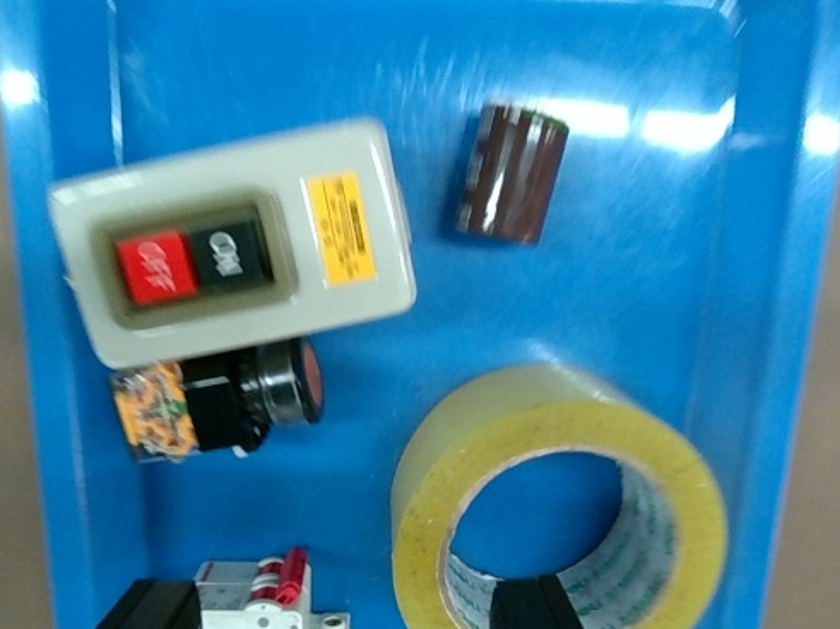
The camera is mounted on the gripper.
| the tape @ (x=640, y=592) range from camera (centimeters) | 24 |
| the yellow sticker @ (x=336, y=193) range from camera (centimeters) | 19 |
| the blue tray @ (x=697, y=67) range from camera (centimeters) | 23 |
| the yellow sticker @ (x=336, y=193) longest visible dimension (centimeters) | 3 |
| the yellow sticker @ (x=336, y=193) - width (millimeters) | 14 |
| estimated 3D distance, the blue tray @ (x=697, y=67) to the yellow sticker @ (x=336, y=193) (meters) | 0.14 |
